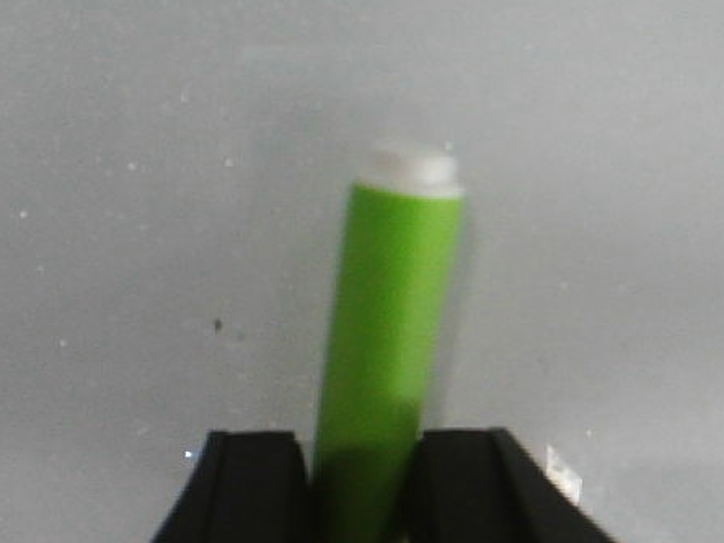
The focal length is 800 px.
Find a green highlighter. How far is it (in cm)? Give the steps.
Pixel: (382, 377)
Edge pixels: (318, 412), (421, 426)
Apparent size = sqrt((421 - 318)**2 + (426 - 412)**2) = 104 px
True size ~ 1.4 cm
Distance = focal length * true size / apparent size = 800 * 1.4 / 104 = 10.8 cm
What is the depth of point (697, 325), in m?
0.121
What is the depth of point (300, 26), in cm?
11.3
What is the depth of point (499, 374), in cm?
12.4
